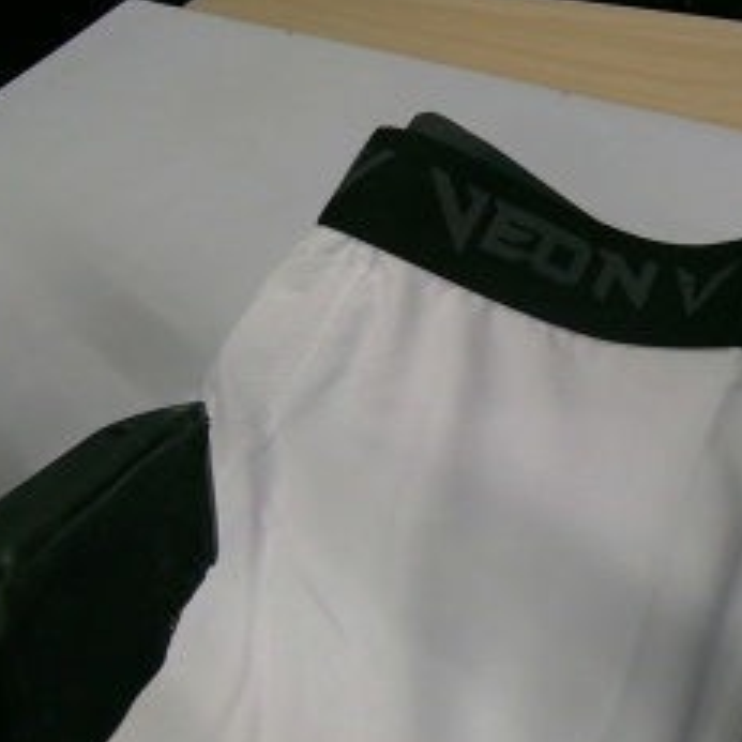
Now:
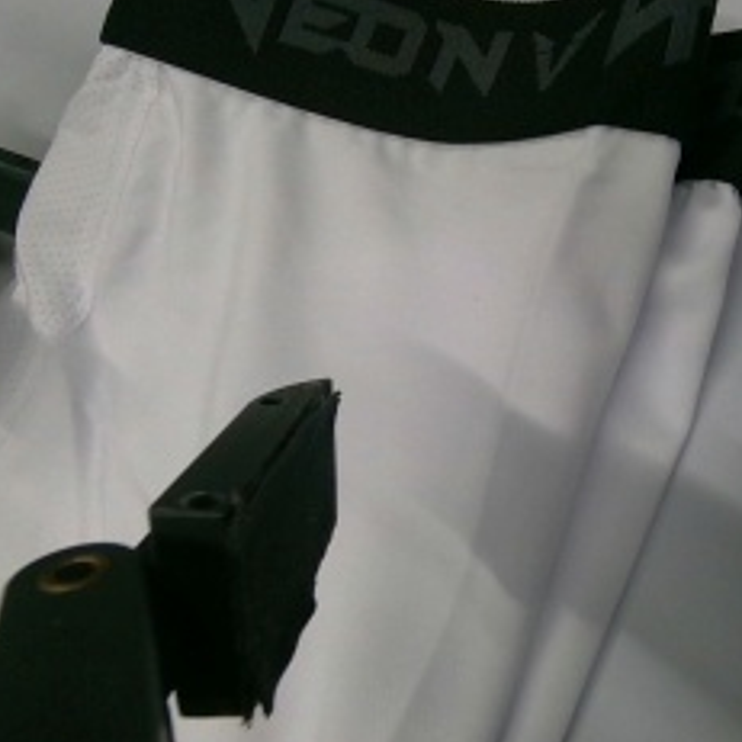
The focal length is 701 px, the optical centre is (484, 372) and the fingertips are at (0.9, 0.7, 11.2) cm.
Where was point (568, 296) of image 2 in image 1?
[712, 473]
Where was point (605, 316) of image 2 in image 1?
[740, 492]
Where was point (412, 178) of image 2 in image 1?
[576, 363]
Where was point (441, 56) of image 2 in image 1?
[602, 274]
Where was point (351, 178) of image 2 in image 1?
[527, 357]
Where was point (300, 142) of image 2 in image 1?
[486, 324]
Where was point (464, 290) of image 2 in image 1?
[617, 457]
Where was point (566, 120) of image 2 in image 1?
[713, 339]
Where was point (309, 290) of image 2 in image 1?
[485, 441]
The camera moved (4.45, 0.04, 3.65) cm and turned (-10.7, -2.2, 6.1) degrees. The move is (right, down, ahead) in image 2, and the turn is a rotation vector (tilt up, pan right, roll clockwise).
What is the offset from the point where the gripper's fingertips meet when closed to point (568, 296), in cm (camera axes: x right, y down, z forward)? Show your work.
In image 1: (712, 473)
Lens distortion: small
Corrected for the turn = (712, 473) rotated by (10.7, 2.2, -6.1) degrees = (743, 316)
Parallax in x = 743 - 568 = 175 px
Pixels from centre = 743 - 484 = 259 px
Depth = (focal length · move right - pixels from centre · move ahead) / parallax = (701 · 4.45 - 259 · 3.65) / 175 = (3119.45 - 945.35) / 175 = 2174.1 / 175 = 12.4 cm
Right of the camera = (x - centre x) · depth / focal length = (568 - 484) · 12.4 / 701 = 1.5 cm
Down from the camera = (y - centre y) · depth / focal length = (296 - 372) · 12.4 / 701 = -1.3 cm
Offset = (right, down, depth) - fingertips = (1.5, -1.3, 12.4) - (0.9, 0.7, 11.2) = (0.6, -2.0, 1.2) cm
Would the fingertips close on that exact spot? no
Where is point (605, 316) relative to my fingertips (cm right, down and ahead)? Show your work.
In image 1: (740, 492)
Lens distortion: small
Corrected for the turn = (740, 492) rotated by (10.7, 2.2, -6.1) degrees = (772, 332)
Parallax in x = 772 - 605 = 167 px
Pixels from centre = 772 - 484 = 288 px
Depth = (focal length · move right - pixels from centre · move ahead) / parallax = (701 · 4.45 - 288 · 3.65) / 167 = (3119.45 - 1051.2) / 167 = 2068.25 / 167 = 12.4 cm
Right of the camera = (x - centre x) · depth / focal length = (605 - 484) · 12.4 / 701 = 2.1 cm
Down from the camera = (y - centre y) · depth / focal length = (316 - 372) · 12.4 / 701 = -1.0 cm
Offset = (right, down, depth) - fingertips = (2.1, -1.0, 12.4) - (0.9, 0.7, 11.2) = (1.2, -1.7, 1.2) cm
Would the fingertips close on that exact spot? no
